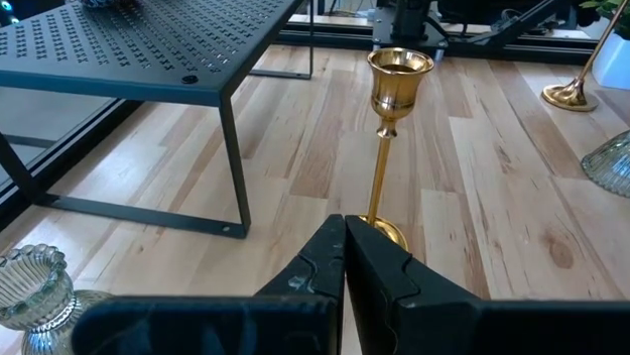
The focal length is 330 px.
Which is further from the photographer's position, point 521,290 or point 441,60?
point 441,60

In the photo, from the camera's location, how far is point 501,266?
0.257 meters

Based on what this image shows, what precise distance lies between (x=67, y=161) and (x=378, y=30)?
517 millimetres

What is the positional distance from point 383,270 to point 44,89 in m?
0.249

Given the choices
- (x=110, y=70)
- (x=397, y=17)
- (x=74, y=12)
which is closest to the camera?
(x=110, y=70)

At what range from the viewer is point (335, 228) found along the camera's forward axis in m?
0.093

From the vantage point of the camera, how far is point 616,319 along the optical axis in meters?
0.035

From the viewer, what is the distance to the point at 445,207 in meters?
0.304

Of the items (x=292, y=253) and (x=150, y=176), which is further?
(x=150, y=176)

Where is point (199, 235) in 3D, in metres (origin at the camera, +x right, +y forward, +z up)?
(-0.099, 0.279, -0.050)

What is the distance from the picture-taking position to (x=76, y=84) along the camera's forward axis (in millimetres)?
202

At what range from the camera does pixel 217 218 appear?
0.294 meters

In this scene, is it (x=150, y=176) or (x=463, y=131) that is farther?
(x=463, y=131)

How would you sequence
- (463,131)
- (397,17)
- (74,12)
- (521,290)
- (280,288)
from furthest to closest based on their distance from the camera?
(397,17), (463,131), (74,12), (521,290), (280,288)

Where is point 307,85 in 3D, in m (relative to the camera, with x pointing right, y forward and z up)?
(-0.011, 0.486, 0.137)

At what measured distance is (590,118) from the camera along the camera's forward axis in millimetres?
419

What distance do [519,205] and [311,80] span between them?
326 millimetres

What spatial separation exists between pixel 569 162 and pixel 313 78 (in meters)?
0.345

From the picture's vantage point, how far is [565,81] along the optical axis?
49.7 cm

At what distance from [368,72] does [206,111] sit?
258 mm

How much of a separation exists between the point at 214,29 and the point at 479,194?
283 mm

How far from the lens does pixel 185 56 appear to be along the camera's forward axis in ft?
0.742

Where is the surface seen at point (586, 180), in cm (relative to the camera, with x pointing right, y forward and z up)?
(27.8, 33.2, -0.3)
